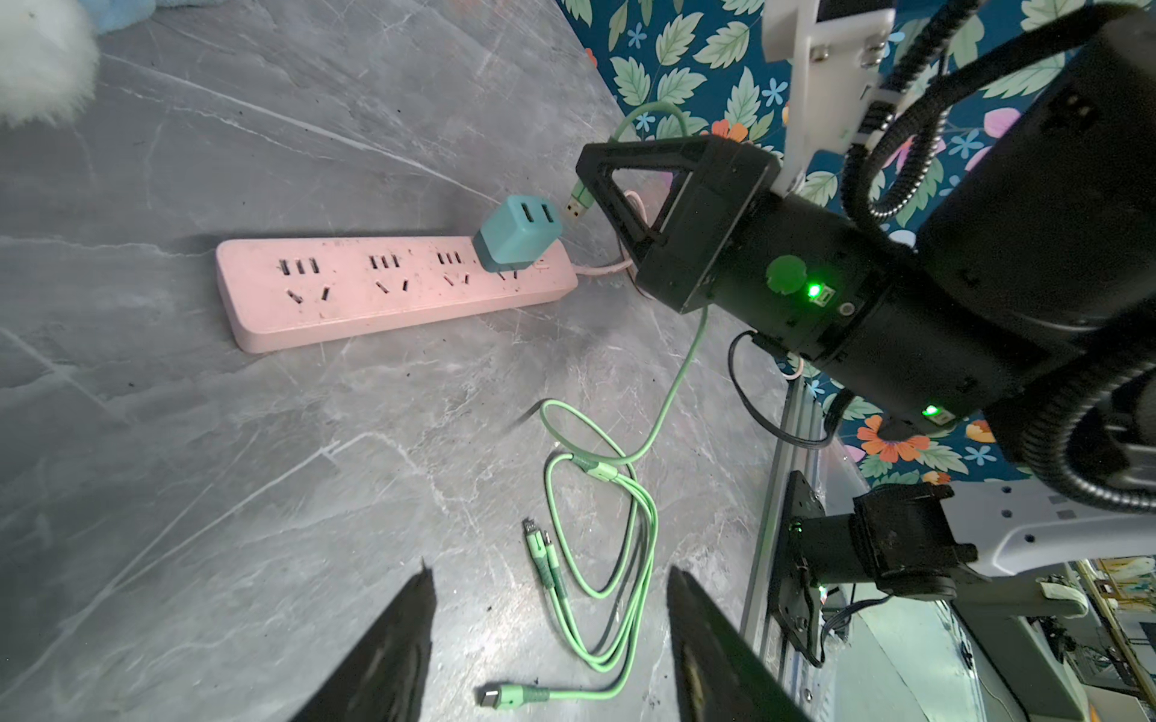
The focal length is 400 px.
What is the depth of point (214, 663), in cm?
15.2
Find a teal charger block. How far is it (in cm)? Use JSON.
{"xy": [519, 231], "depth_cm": 24.3}
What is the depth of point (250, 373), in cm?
19.1
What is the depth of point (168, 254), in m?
0.186
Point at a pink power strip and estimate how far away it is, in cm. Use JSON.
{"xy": [303, 289], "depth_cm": 19.2}
